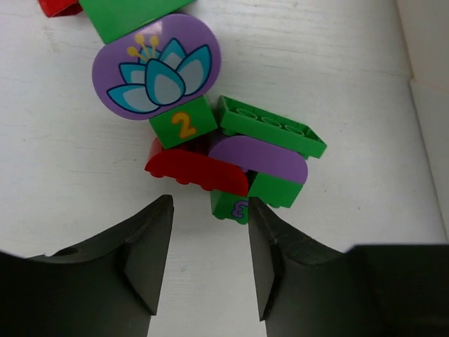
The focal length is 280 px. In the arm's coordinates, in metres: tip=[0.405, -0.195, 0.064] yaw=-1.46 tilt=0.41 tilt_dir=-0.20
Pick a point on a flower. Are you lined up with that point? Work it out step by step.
Flower: pixel (169, 76)
Where the gripper would land: (206, 184)
Error right in the image ≈ -0.017 m
Error up in the image ≈ 0.063 m
Image right, in the arm's axes = (cos(yaw), sin(yaw)) = (cos(-1.46), sin(-1.46)) = (0.111, -0.994)
Image up, in the arm's axes = (-sin(yaw), cos(yaw)) = (0.994, 0.111)
Move = error right × image right + error up × image up = -0.017 × (0.111, -0.994) + 0.063 × (0.994, 0.111) = (0.061, 0.024) m
Goal = tip + move = (0.405, -0.195) + (0.061, 0.024) = (0.466, -0.171) m
Distance to move = √(0.061² + 0.024²) = 0.066 m
Lined up (within 0.02 m)? 0.066 ≥ 0.02, so no
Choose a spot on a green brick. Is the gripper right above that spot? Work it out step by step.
Green brick: pixel (191, 119)
Where the gripper would land: (206, 184)
Error right in the image ≈ -0.008 m
Error up in the image ≈ 0.041 m
Image right, in the arm's axes = (cos(yaw), sin(yaw)) = (cos(-1.46), sin(-1.46)) = (0.111, -0.994)
Image up, in the arm's axes = (-sin(yaw), cos(yaw)) = (0.994, 0.111)
Move = error right × image right + error up × image up = -0.008 × (0.111, -0.994) + 0.041 × (0.994, 0.111) = (0.040, 0.013) m
Goal = tip + move = (0.405, -0.195) + (0.040, 0.013) = (0.445, -0.182) m
Distance to move = √(0.040² + 0.013²) = 0.042 m
Lined up (within 0.02 m)? 0.042 ≥ 0.02, so no
